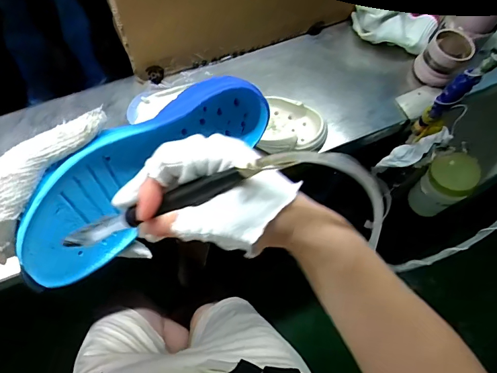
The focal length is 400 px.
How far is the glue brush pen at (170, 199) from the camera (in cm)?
26.9
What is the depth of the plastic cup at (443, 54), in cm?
64.5
